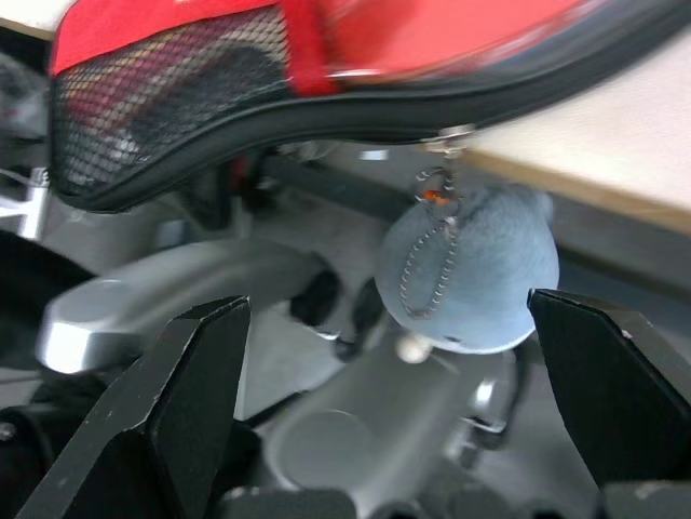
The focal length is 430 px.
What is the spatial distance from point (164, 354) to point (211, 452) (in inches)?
0.84

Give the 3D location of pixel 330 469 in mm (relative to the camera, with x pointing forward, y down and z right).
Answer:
(250, 124, -5)

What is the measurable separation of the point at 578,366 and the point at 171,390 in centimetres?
7.7

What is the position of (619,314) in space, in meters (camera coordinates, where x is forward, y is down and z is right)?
(0.080, 0.010, 0.053)

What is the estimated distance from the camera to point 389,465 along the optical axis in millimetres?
261

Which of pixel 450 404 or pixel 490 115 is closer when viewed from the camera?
pixel 490 115

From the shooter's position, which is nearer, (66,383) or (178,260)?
(66,383)

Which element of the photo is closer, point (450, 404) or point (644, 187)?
point (644, 187)

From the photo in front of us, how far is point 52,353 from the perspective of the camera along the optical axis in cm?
30.1

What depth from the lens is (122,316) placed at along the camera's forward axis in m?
0.328

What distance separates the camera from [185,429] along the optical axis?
6.8cm

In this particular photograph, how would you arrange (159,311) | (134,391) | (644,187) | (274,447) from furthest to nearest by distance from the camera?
(159,311), (274,447), (644,187), (134,391)

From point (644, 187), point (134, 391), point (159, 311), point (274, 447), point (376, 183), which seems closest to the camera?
point (134, 391)

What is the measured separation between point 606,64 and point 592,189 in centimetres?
3.7

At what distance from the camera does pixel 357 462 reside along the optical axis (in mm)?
256

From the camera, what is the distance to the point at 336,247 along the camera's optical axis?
868mm

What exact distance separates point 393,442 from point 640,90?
0.230 metres

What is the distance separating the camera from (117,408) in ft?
0.205

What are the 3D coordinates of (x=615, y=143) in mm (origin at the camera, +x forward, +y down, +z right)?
(128, -35, 85)

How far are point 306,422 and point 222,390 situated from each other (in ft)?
0.661

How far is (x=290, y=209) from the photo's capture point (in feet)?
2.951

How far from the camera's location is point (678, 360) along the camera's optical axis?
0.068 m

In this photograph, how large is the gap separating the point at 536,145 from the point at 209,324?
0.113 metres
